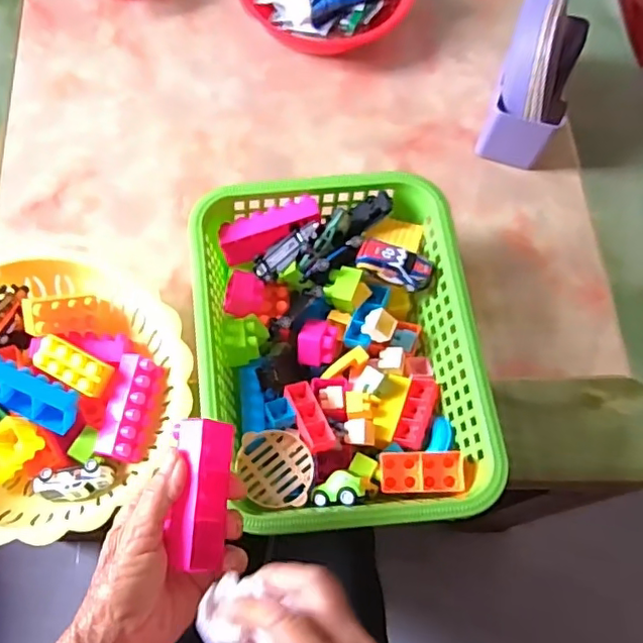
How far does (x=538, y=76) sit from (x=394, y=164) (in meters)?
0.14

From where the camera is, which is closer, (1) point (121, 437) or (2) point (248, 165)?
(1) point (121, 437)

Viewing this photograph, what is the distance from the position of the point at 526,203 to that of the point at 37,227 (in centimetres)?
49.3

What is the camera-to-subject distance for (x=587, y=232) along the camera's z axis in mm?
650

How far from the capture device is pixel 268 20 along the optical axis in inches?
28.12

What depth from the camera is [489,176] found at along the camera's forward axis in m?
0.67

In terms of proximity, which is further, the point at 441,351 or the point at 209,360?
the point at 441,351

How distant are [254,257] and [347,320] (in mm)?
99

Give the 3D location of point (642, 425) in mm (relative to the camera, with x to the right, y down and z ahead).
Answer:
(273, 98, 564)

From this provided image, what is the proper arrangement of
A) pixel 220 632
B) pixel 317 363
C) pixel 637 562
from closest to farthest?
pixel 220 632 → pixel 317 363 → pixel 637 562

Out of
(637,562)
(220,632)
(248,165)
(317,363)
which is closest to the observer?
(220,632)

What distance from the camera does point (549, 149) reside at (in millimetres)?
693

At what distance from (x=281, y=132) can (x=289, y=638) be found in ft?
1.74

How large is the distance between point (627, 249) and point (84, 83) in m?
0.59

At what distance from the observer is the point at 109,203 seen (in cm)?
61.1

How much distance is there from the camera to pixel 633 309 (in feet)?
2.05

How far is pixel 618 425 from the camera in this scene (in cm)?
56.0

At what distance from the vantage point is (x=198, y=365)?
45.6cm

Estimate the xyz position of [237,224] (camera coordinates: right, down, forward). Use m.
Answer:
(-0.080, -0.081, 0.540)

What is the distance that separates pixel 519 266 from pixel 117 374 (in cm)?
39.7

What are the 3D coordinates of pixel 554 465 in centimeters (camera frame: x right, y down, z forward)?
(20.0, 13.4, 55.3)

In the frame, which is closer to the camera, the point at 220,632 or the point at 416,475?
the point at 220,632

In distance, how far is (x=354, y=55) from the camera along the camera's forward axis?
73.6 cm
